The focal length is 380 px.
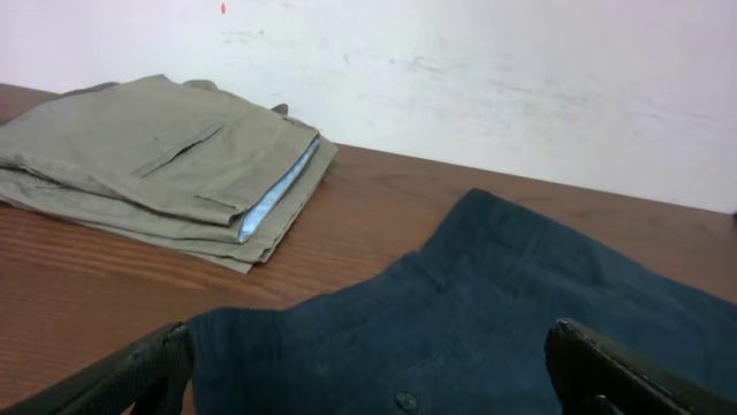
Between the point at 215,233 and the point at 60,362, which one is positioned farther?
the point at 215,233

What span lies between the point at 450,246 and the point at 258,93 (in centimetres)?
36.3

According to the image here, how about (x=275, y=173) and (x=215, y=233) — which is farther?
(x=275, y=173)

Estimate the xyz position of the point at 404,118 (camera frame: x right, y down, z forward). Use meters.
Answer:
(0.051, -0.140, 0.579)

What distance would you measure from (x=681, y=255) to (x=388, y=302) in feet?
1.51

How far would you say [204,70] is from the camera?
21.28 inches

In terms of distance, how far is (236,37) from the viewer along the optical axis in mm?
517

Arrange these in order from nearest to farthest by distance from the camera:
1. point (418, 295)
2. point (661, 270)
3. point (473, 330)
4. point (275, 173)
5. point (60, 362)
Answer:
point (60, 362), point (473, 330), point (418, 295), point (275, 173), point (661, 270)

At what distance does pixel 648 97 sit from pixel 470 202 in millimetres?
344

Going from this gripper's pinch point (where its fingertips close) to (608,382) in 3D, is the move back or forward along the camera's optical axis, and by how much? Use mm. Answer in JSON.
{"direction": "back", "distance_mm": 24}

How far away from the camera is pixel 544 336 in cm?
32.7

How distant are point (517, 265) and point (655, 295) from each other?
0.16 metres

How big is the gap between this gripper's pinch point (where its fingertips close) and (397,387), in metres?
0.20

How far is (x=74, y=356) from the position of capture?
24.0 centimetres

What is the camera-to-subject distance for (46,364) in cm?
23.2

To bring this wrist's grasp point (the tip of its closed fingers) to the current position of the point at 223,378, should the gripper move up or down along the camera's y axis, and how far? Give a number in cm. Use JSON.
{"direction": "down", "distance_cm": 7.8}

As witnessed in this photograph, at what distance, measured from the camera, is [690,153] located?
61.5cm

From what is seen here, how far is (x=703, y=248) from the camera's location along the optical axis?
547 mm

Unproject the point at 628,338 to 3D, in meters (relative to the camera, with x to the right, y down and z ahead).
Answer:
(0.242, 0.122, 0.349)

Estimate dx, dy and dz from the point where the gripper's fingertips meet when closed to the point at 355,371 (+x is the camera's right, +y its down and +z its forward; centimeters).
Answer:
(-1.1, 8.4, 17.3)

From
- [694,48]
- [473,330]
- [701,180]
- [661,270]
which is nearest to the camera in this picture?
[473,330]

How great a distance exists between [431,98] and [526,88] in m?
0.14

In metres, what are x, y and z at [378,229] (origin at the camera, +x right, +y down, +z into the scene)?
(0.007, 0.024, 0.426)

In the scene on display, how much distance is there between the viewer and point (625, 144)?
1.985 ft

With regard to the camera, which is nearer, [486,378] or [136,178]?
[486,378]

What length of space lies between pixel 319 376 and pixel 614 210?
21.95 inches

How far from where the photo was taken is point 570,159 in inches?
24.39
